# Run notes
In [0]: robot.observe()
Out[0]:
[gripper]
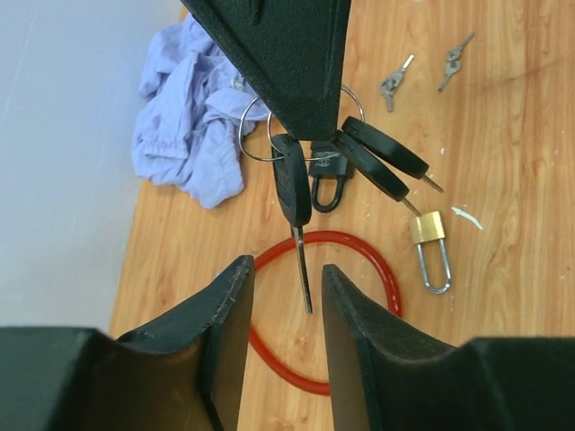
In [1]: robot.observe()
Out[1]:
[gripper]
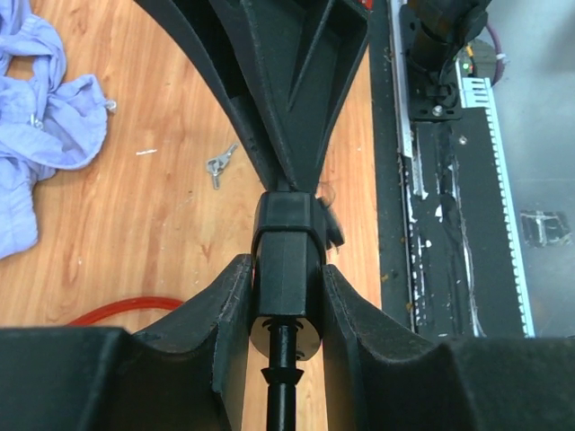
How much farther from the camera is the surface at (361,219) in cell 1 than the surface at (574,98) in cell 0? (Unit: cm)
15.5 centimetres.
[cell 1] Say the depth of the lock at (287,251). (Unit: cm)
12.5 centimetres.
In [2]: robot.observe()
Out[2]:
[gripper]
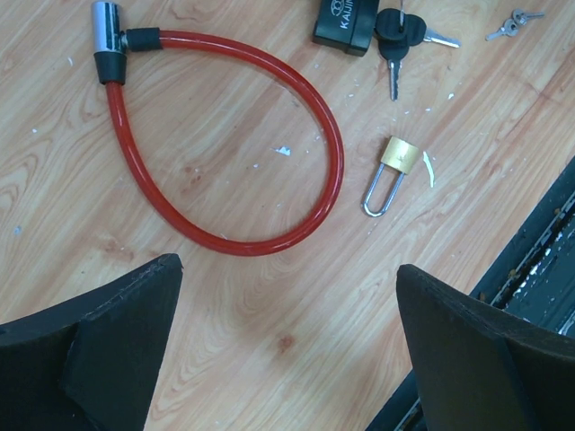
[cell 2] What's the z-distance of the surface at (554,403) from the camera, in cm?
5.9 centimetres.
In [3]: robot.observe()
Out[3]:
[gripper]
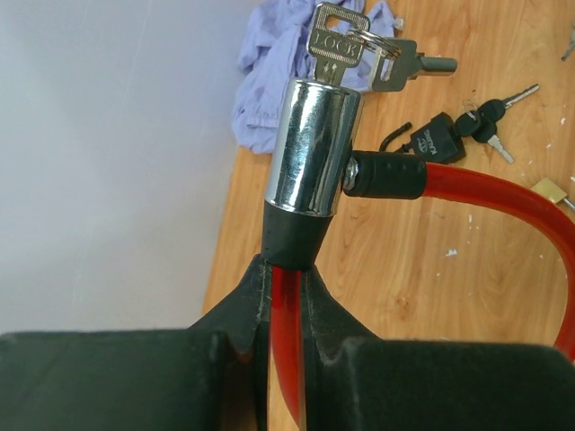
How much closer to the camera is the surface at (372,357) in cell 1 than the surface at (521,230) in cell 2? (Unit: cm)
32.5 centimetres.
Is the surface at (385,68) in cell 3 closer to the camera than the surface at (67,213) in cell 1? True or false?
True.
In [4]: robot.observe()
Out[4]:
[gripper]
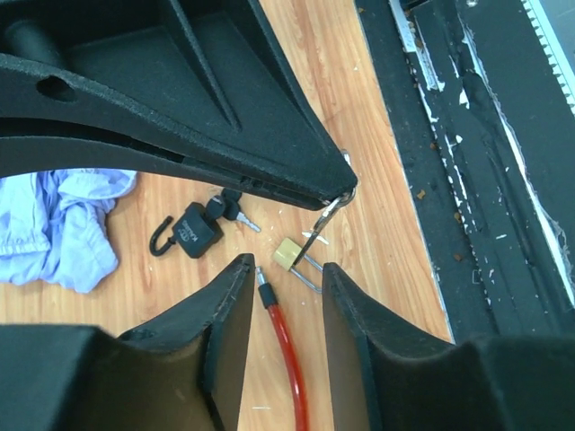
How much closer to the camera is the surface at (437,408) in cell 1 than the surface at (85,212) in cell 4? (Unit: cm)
50.5 centimetres.
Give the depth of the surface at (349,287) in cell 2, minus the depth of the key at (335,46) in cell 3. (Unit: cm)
23.7 centimetres.
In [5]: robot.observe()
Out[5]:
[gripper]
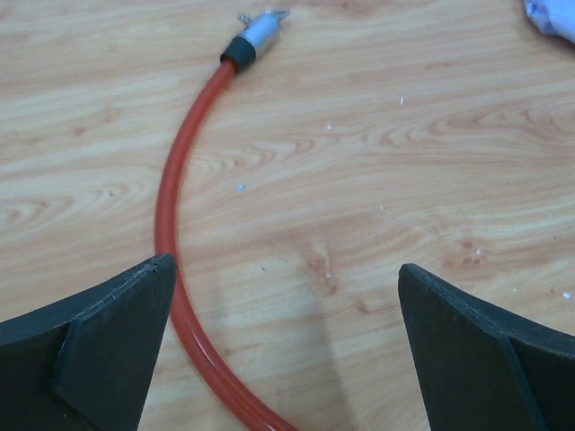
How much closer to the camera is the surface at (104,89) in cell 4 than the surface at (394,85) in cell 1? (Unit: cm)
44.1 centimetres.
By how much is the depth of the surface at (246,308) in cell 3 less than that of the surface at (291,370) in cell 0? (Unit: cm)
33.0 centimetres.
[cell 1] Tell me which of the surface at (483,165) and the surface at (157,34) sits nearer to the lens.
The surface at (483,165).
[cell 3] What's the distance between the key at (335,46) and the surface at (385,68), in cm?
2.2 centimetres.
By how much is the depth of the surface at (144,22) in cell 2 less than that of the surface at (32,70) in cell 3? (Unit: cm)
23.7 centimetres.
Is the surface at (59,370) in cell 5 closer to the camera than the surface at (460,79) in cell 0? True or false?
True.
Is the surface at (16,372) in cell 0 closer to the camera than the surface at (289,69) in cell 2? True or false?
True.
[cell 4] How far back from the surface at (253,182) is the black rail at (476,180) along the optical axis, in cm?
25.3 centimetres.
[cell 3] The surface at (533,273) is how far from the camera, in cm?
36.2 centimetres.
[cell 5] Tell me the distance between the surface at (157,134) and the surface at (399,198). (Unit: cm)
18.1 centimetres.
